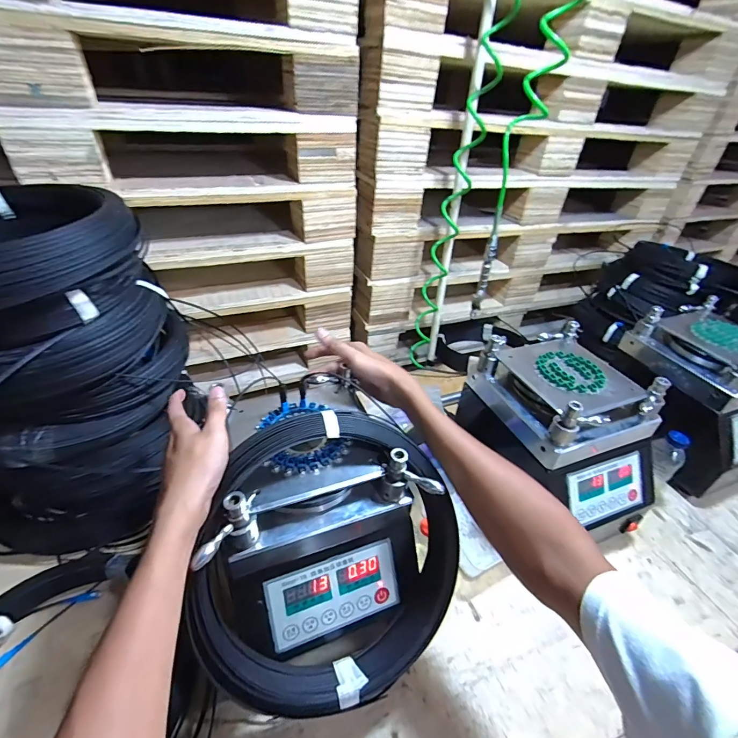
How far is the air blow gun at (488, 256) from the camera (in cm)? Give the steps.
Edge pixels: (502, 207), (474, 317)
Actual span: about 24.8 cm
Span in pixels = sqrt((502 - 474)^2 + (317 - 207)^2) = 114 px
Focal length: about 380 px
Distance from the camera = focal length * actual span / span in pixels = 380 * 24.8 / 114 = 82.7 cm
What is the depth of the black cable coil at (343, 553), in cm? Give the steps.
Edge pixels: (321, 412), (321, 717)
Actual span: about 33.2 cm
Span in pixels = 717 - 412 = 305 px
Distance from the camera = focal length * actual span / span in pixels = 380 * 33.2 / 305 = 41.4 cm
